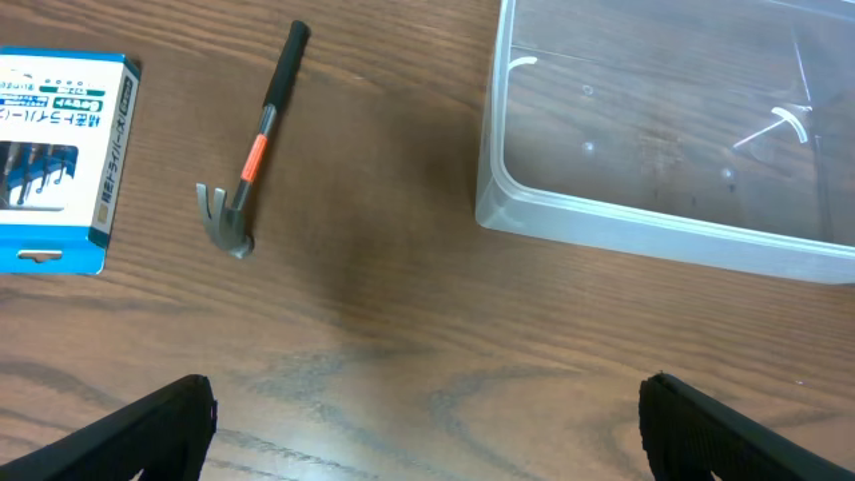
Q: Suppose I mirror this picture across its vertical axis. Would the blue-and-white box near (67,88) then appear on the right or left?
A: right
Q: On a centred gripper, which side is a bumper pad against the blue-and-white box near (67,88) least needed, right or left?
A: right
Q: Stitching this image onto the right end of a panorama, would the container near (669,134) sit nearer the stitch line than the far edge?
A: no
